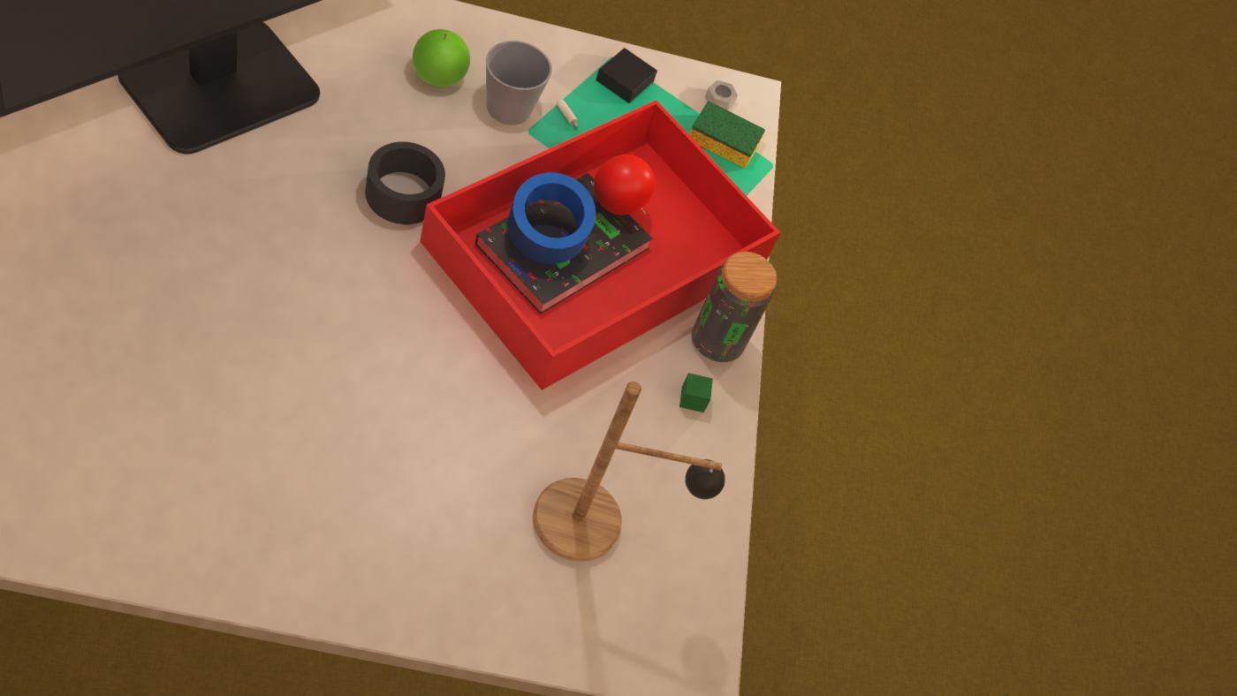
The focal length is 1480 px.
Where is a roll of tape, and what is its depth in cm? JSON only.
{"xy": [406, 162], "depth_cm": 193.1}
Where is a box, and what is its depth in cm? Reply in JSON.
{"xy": [626, 75], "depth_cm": 210.2}
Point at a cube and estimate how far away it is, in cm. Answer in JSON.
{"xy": [695, 392], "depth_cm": 181.5}
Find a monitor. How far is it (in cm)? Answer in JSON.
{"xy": [169, 89], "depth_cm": 192.4}
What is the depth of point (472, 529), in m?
1.68
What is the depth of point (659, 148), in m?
2.05
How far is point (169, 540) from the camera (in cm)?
159.4
